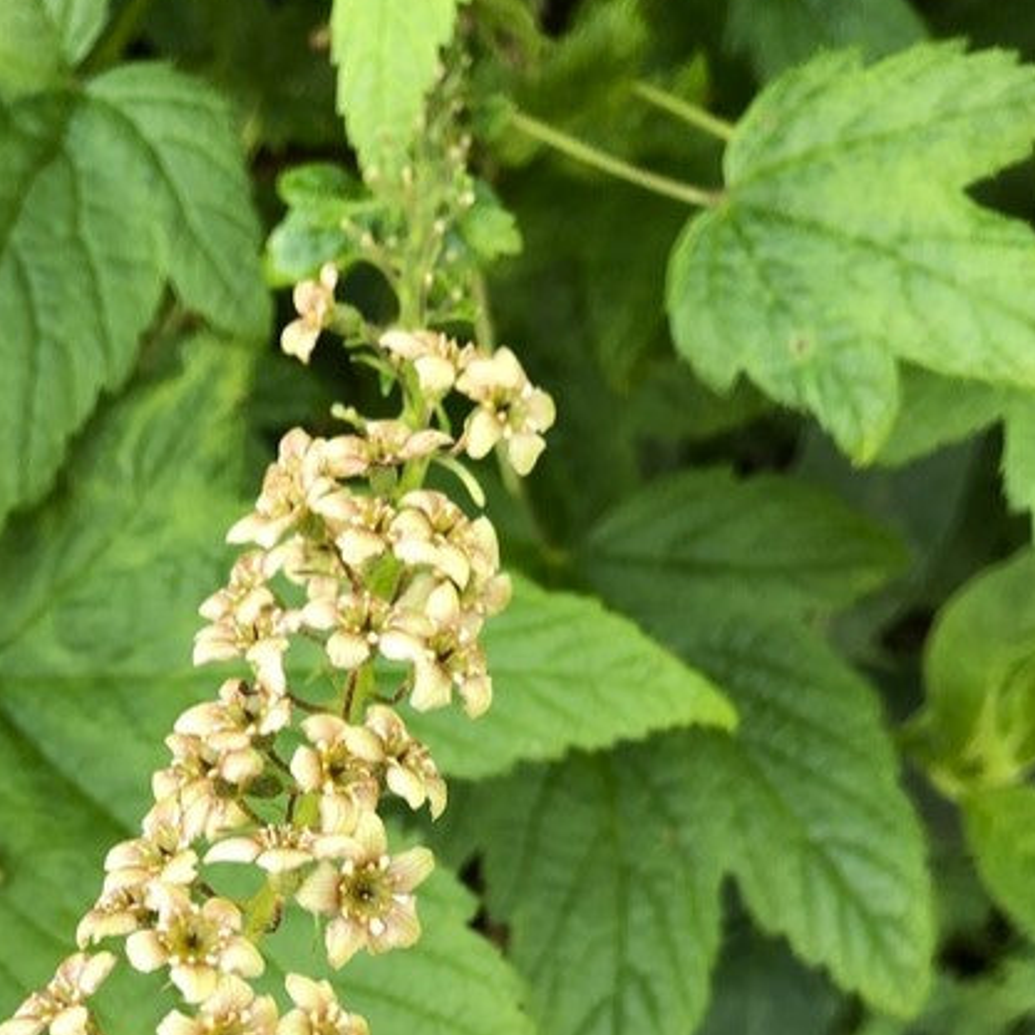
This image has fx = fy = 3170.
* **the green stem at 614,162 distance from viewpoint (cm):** 30.1
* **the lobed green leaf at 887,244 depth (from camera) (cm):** 29.0
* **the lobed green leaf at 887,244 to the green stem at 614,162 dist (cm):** 2.8
